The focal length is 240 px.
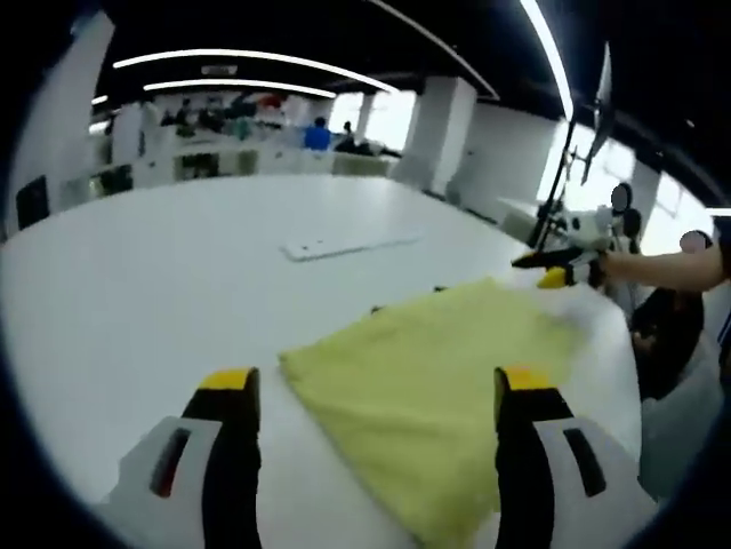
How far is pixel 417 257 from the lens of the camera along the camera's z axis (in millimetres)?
419

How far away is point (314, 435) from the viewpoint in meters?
0.136

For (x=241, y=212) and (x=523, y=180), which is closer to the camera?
(x=241, y=212)

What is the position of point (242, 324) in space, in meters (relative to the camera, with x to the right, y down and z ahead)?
(-0.128, 0.054, 0.205)

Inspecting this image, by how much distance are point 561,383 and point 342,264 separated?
0.337 m

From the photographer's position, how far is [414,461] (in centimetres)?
12.3

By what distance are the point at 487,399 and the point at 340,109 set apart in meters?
6.638

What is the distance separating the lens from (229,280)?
253mm

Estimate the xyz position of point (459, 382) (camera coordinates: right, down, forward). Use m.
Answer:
(0.077, 0.104, 0.194)

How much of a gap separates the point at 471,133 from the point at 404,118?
1437 mm

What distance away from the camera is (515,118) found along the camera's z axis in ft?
11.329

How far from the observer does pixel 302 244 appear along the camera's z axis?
0.369 m

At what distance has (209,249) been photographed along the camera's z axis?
296mm

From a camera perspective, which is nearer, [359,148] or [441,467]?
[441,467]

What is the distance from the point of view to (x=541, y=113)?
3.051 meters

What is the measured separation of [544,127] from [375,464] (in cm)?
516.0

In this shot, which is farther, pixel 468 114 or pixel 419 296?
pixel 468 114
